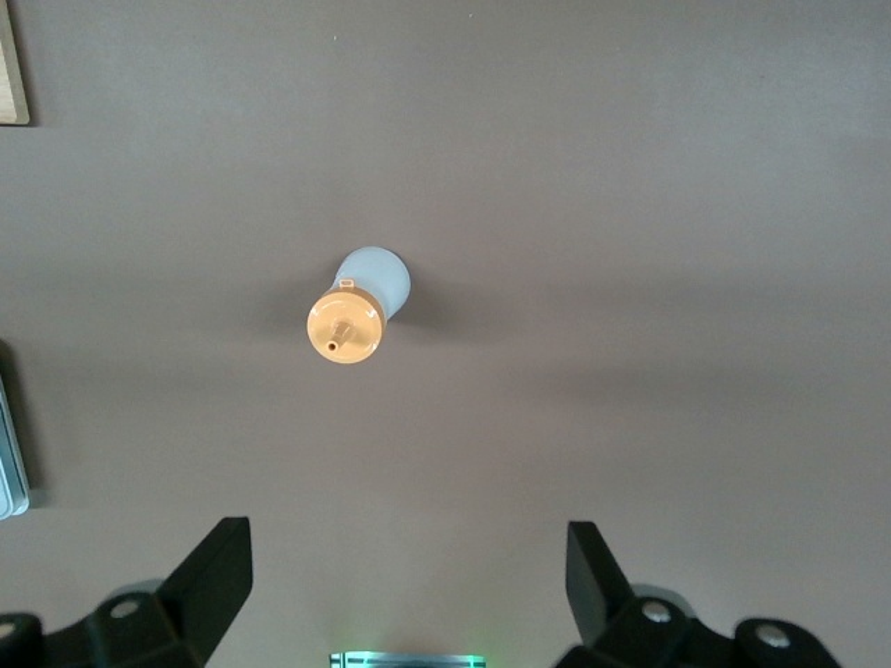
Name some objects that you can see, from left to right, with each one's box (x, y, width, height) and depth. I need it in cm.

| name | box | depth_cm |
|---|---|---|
| light blue plastic container | [0, 380, 29, 140] | 56.9 |
| light blue plastic container | [333, 246, 78, 74] | 44.7 |

